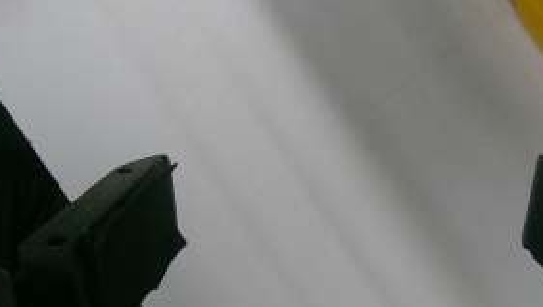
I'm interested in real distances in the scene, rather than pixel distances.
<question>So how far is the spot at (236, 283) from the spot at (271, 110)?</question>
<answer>approximately 0.125 metres</answer>
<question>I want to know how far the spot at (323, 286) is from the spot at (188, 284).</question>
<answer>approximately 0.095 metres</answer>
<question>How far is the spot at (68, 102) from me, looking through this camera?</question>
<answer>approximately 0.316 metres</answer>
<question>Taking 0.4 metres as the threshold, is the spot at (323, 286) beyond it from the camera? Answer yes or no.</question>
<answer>no</answer>
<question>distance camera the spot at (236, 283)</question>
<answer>approximately 0.298 metres</answer>
